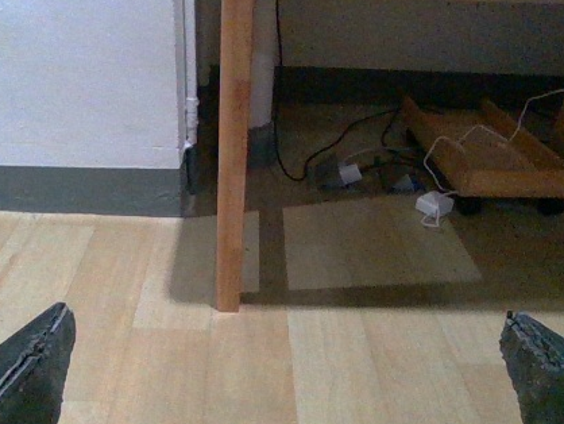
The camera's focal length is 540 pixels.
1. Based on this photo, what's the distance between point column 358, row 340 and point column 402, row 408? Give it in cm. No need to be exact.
~13 cm
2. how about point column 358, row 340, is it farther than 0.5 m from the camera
Yes
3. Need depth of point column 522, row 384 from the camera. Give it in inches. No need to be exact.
~4 in
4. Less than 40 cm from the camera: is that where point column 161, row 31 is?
No
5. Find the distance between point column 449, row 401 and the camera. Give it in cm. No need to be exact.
~75 cm
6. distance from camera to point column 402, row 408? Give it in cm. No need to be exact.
~73 cm
